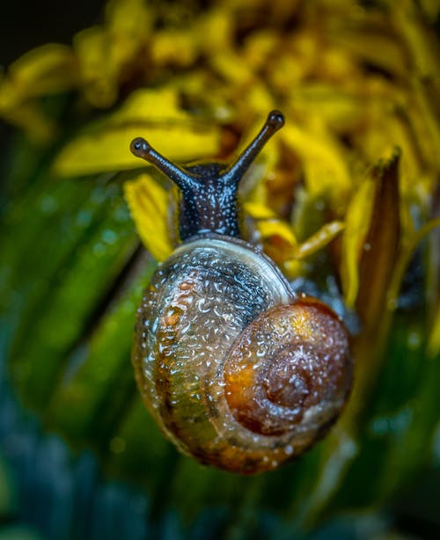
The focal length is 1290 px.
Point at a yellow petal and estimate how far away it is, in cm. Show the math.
Location: (133, 125)
Endpoints: (57, 156), (216, 127)
Span in pixels = sqrt((216 - 57)^2 + (156 - 127)^2) = 162 px
Actual span ≈ 1.3 cm
Distance from the camera = focal length * actual span / span in pixels = 1290 * 1.3 / 162 = 10.4 cm
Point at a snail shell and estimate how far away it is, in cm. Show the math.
Location: (238, 355)
Endpoints: (180, 226), (297, 453)
Span in pixels = sqrt((297 - 180)^2 + (453 - 226)^2) = 255 px
Actual span ≈ 1.5 cm
Distance from the camera = focal length * actual span / span in pixels = 1290 * 1.5 / 255 = 7.6 cm
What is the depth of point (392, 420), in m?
0.100
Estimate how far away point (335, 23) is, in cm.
11.0
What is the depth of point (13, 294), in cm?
10.5
